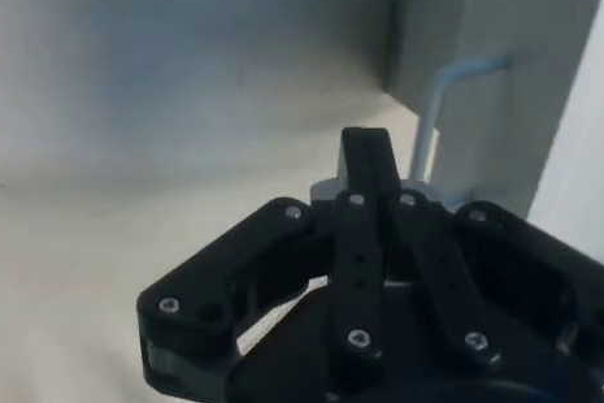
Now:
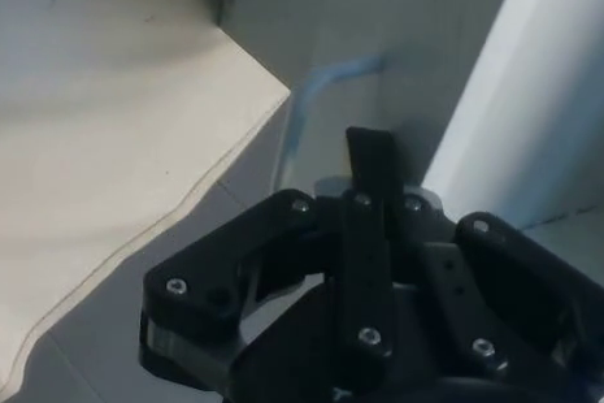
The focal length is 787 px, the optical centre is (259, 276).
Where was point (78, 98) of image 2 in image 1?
[260, 162]
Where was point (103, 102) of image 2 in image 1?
[281, 165]
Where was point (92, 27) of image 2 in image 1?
[274, 99]
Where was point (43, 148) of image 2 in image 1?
[229, 209]
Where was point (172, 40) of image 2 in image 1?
[343, 107]
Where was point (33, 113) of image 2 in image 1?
[222, 178]
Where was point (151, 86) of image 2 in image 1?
[324, 150]
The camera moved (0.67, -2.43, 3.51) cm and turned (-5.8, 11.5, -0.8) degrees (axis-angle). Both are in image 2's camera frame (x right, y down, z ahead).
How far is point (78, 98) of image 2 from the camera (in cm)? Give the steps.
Match in image 1: (260, 162)
Lens distortion: small
With the camera's turn undone = (260, 162) rotated by (5.8, -11.5, 0.8) degrees = (100, 75)
Disparity in y = 75 − 98 = -23 px
Pixels from centre = 75 − 276 = -201 px
Depth = (focal length × move down − pixels from centre × move ahead) / disparity = (787 × (-2.43) − (-201) × 3.51) / (-23) = (-1912.41 − (-705.51)) / (-23) = -1206.9 / (-23) = 52.5 cm
